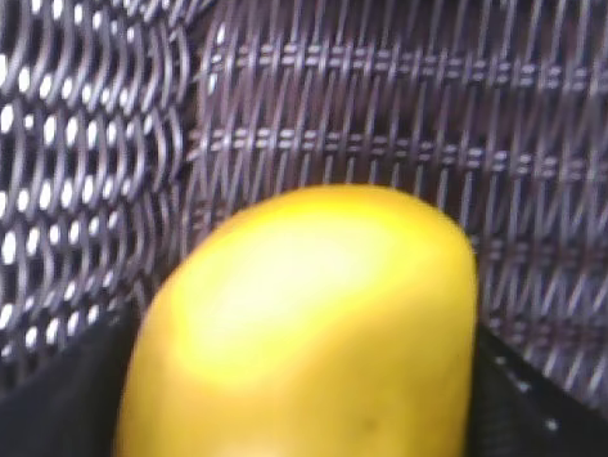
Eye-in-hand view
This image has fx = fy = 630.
distant one of point (541, 200), point (604, 451):
Point (541, 200)
point (75, 398) depth from viewpoint:
8.9 cm
estimated 3D distance, point (604, 451) to point (383, 21):
13.9 cm
camera-to-point (206, 34) distance:
19.1 cm
